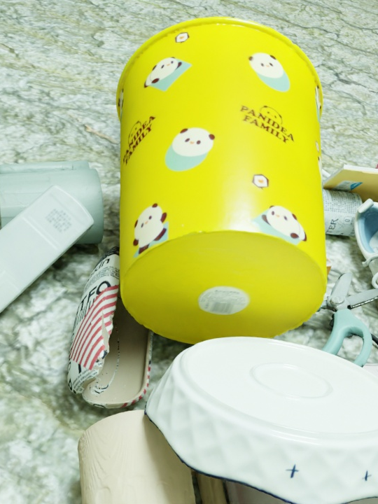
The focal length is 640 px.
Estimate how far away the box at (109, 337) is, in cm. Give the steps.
Opposite edges: (118, 248), (102, 407)
True span: about 15.3 cm
Span in the image = sqrt((118 - 102)^2 + (407 - 248)^2) = 160 px
Distance from the camera = focal length * true span / span in the image = 640 * 15.3 / 160 = 61.2 cm
